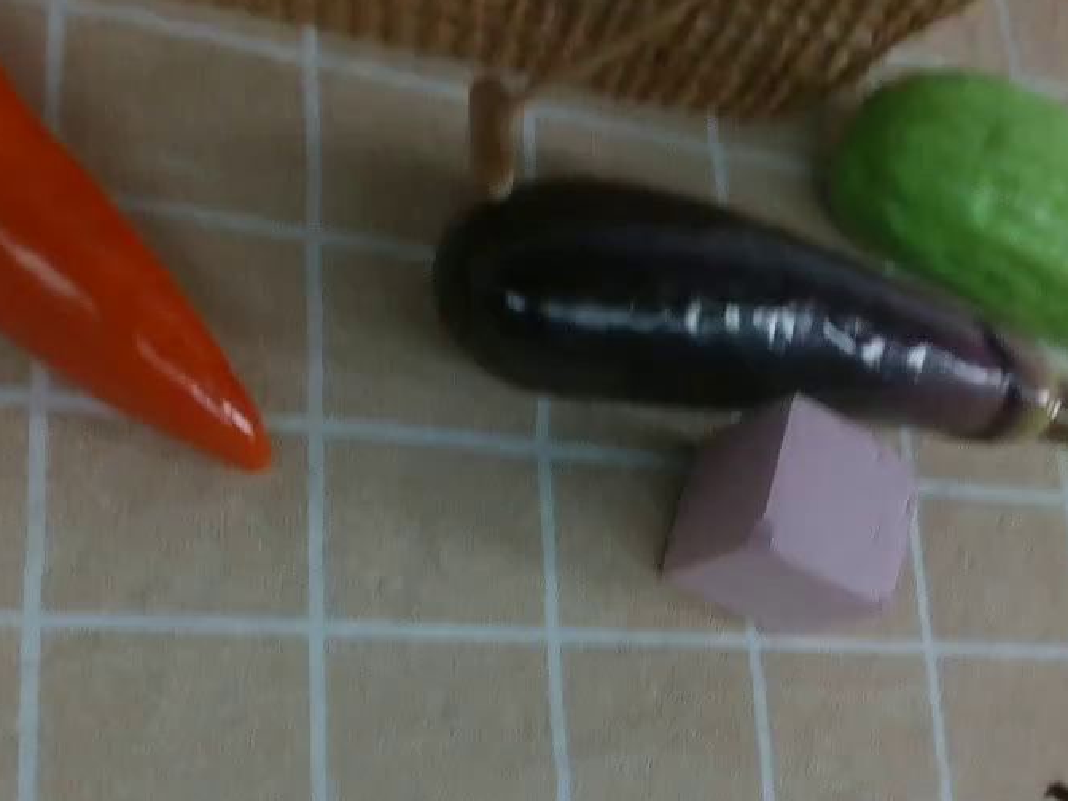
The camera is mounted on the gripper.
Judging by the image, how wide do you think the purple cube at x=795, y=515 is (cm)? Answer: around 4.9 cm
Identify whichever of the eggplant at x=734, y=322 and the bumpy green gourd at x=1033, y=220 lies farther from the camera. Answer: the bumpy green gourd
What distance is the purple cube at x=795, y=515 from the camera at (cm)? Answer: around 27.3 cm
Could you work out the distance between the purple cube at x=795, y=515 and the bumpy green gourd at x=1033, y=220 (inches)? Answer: around 4.0 in
